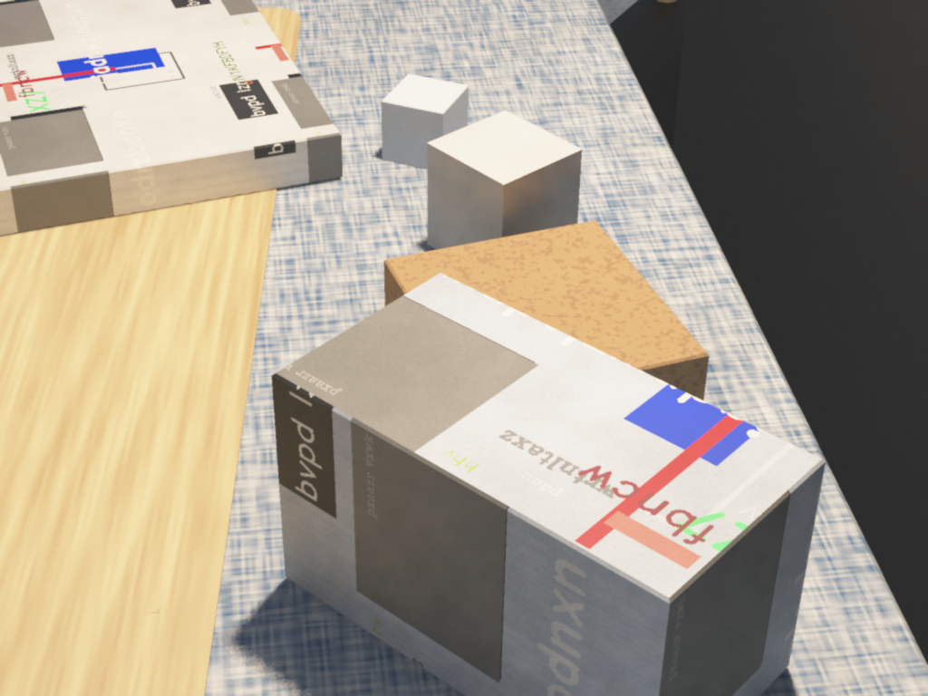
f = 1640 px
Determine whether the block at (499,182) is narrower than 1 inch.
No
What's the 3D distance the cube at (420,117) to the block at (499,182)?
3.7 inches
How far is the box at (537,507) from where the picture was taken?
15.3 inches
